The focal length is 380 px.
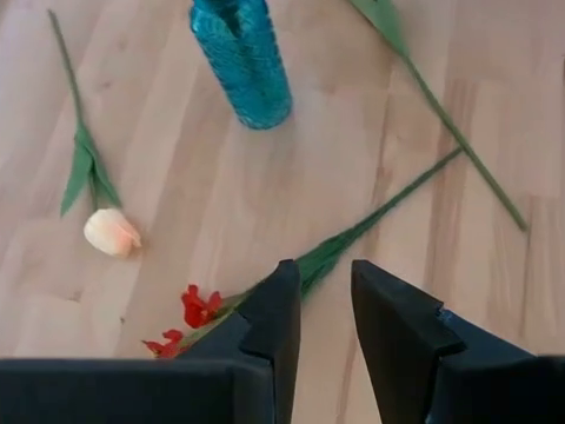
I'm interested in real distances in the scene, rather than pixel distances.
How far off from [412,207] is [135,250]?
241mm

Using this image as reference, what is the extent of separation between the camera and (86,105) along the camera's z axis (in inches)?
15.68

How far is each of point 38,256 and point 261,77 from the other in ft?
0.868

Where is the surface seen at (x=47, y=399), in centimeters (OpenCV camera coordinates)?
(-2.3, 1.8, 3.6)

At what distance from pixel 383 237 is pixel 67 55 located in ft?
1.285

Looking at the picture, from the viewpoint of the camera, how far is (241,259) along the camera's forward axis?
0.320m

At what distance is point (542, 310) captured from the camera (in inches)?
10.62

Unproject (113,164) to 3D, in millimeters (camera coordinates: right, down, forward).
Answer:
(-164, -46, 371)

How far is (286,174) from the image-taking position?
336 mm

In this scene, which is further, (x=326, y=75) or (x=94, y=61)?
(x=94, y=61)

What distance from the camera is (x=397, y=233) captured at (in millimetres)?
304

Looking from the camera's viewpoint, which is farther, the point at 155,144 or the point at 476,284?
the point at 155,144

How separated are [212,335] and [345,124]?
0.301 meters

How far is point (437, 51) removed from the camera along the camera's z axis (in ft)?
1.137

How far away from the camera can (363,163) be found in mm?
327

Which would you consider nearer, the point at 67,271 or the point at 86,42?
the point at 67,271

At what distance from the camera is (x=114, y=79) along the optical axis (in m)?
0.402
